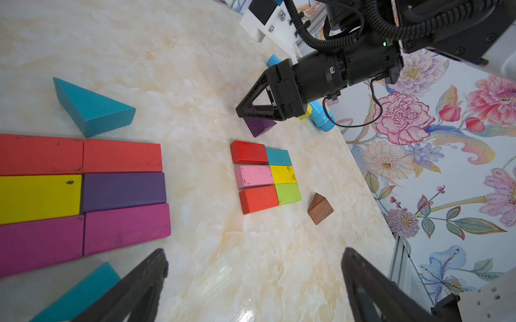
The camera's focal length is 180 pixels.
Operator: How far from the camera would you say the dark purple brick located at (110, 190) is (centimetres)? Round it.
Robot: 15 centimetres.
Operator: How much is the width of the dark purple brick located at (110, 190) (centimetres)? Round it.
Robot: 3 centimetres.
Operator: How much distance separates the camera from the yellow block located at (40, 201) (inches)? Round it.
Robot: 5 inches.
